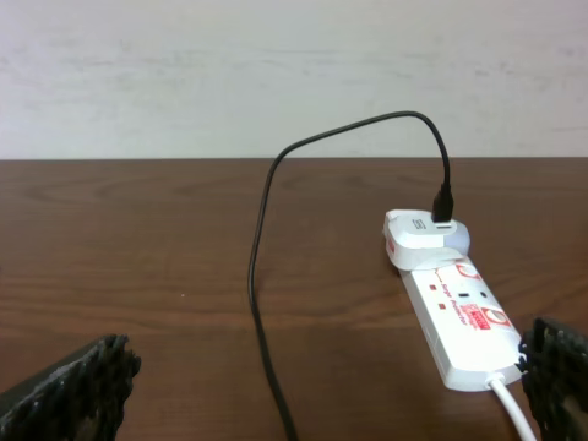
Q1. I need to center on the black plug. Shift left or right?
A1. Right

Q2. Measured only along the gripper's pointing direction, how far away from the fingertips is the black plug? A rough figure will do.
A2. Approximately 10 in

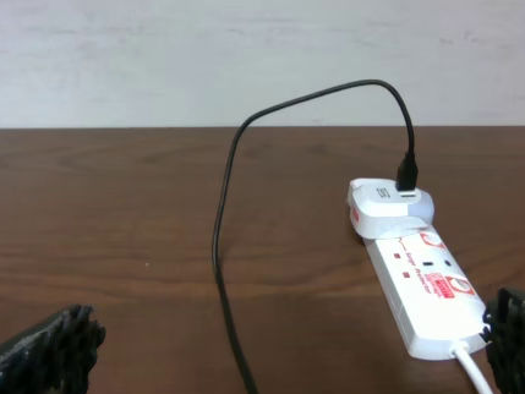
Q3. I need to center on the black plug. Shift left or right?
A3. Right

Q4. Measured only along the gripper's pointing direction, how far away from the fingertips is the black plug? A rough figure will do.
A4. Approximately 10 in

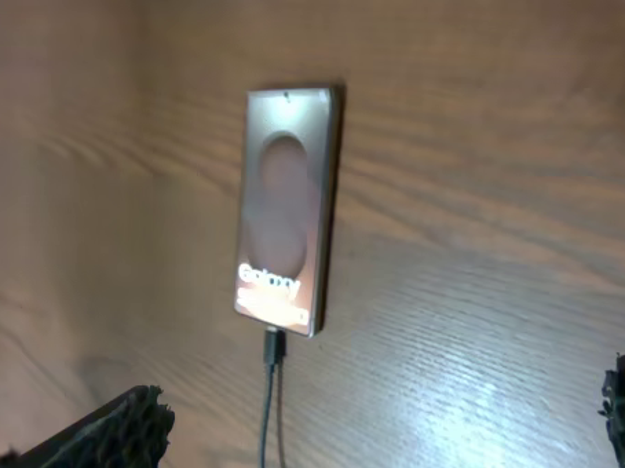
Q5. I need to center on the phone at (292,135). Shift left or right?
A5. Left

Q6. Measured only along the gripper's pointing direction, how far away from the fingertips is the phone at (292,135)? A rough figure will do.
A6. Approximately 9 in

